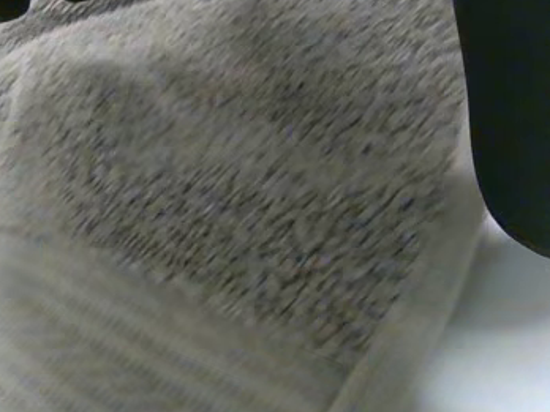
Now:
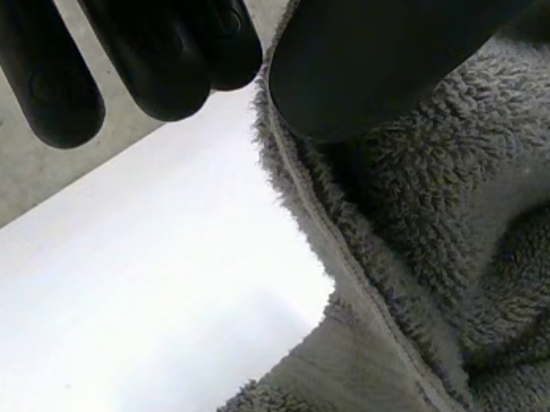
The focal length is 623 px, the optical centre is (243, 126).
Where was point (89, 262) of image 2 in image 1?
out of view
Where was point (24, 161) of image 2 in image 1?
out of view
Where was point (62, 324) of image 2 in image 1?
out of view
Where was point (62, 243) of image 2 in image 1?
out of view
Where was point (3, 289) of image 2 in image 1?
out of view
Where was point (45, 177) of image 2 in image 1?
out of view
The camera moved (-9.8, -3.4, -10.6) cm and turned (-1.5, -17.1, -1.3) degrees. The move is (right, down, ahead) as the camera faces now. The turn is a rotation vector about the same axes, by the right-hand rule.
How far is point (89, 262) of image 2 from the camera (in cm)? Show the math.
Match in image 1: out of view, so can't triangulate
Depth ≈ 52.3 cm
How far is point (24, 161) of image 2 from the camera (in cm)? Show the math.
Match in image 1: out of view, so can't triangulate
Depth ≈ 68.8 cm
